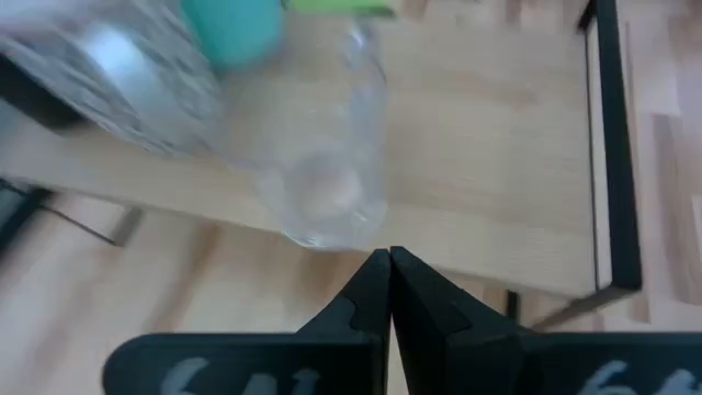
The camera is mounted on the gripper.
- Tell me the distance from the viewpoint to the point at x=100, y=102. I need it in centimeters.
- Approximately 17.5 centimetres
- Tell me how far it is between the point at x=35, y=109 and the point at x=100, y=102. I need it in centimeters.
- Approximately 10.9 centimetres
- Calculate the distance from the point at x=147, y=217 to the point at x=148, y=30. I need it in centimeters.
- Approximately 28.6 centimetres
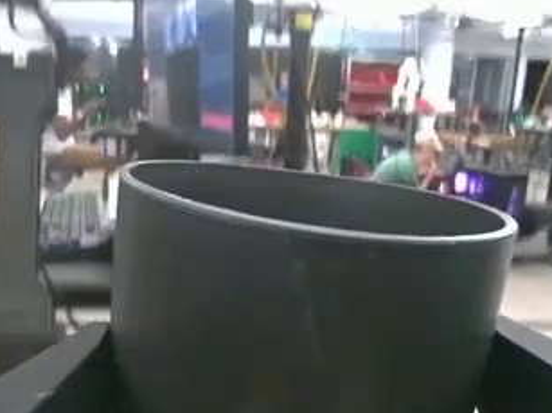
- Tell me the distance from the viewpoint to the point at x=62, y=295. I need it in centimeters.
- Approximately 88.7 centimetres
- Tell me how far it is between the point at x=434, y=13 and the point at x=189, y=408. I need it in centimeters.
- Approximately 533.0 centimetres
- Calculate the distance from the tall dark matte cylindrical cup located at x=310, y=365 to the point at x=62, y=295. I need it in centimeters.
- Approximately 88.5 centimetres
